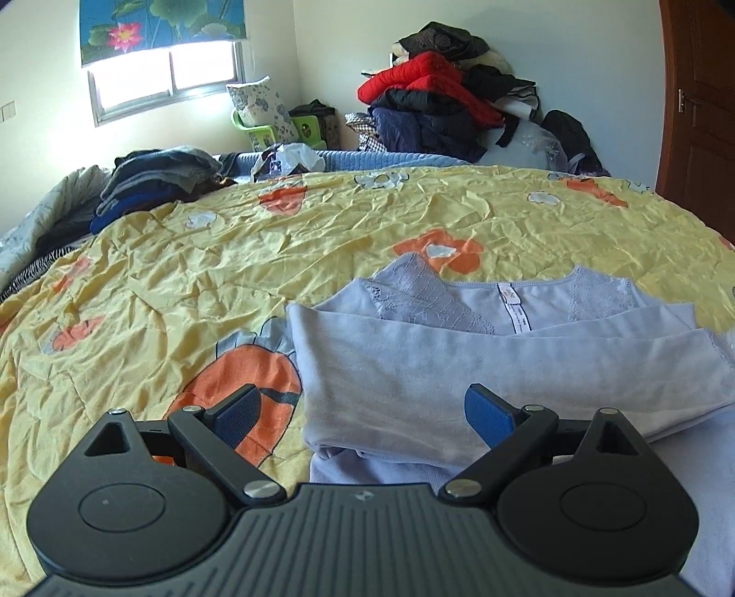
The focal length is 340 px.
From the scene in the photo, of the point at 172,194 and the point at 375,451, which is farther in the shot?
the point at 172,194

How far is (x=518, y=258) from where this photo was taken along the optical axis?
0.339 meters

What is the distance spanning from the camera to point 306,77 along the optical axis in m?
2.314

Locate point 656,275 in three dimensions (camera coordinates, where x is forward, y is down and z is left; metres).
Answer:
(0.290, -0.036, -0.341)

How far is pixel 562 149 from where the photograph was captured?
1.324m

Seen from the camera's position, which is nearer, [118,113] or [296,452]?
[296,452]

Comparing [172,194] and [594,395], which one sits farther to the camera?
[172,194]

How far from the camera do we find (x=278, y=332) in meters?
0.268

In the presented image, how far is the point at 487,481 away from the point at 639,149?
221.0cm

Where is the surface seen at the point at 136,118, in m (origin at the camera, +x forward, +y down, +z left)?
(1.510, -1.132, 1.368)

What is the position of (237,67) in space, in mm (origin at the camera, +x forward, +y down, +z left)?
(1897, -1699, 897)

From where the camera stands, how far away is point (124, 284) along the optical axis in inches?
14.43

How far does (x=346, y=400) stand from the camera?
17.0 cm

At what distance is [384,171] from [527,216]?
33.2cm

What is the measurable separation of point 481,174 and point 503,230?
269 millimetres

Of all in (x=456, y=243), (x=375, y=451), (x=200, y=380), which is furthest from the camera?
(x=456, y=243)

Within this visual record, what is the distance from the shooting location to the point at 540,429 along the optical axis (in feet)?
0.261

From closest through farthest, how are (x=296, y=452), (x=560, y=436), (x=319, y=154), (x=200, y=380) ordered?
(x=560, y=436) → (x=296, y=452) → (x=200, y=380) → (x=319, y=154)

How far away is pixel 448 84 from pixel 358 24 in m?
1.265

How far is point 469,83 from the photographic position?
4.291 ft

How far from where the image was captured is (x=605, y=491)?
4.9cm

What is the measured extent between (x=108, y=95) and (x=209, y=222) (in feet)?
6.053

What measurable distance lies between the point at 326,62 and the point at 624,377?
278.4cm
